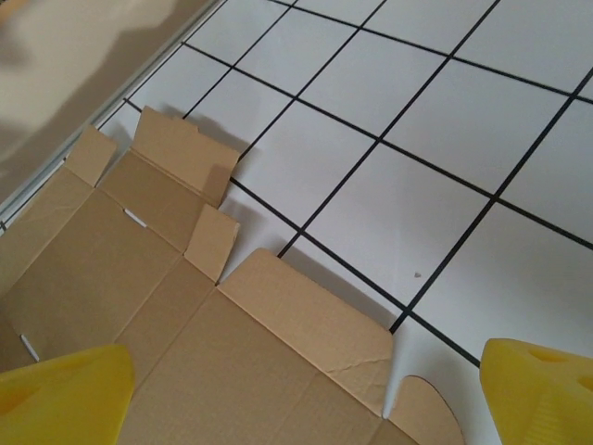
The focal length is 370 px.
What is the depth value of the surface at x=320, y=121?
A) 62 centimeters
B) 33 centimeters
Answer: B
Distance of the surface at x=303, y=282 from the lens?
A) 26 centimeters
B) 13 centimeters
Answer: A
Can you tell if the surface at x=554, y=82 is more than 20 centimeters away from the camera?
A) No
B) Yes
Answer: B
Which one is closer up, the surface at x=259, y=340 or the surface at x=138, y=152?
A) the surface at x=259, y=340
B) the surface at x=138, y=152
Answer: A
